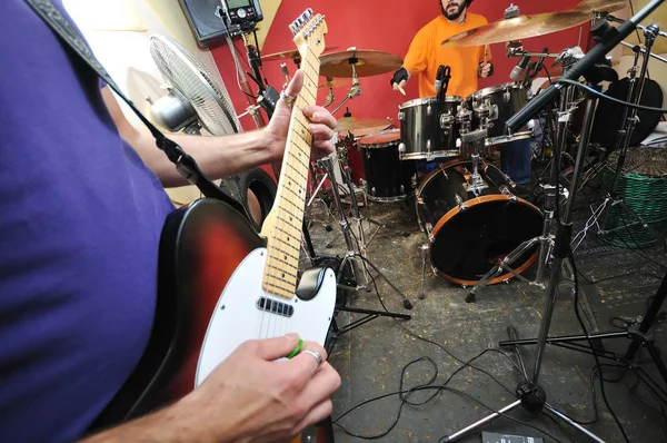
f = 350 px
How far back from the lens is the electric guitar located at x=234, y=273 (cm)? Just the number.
61.5
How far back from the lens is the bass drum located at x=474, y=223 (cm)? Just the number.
143.9
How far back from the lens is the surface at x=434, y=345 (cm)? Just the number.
134.9
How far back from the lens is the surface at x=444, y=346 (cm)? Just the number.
133.7
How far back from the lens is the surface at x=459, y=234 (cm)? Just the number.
146.3
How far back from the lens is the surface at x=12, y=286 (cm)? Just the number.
44.7
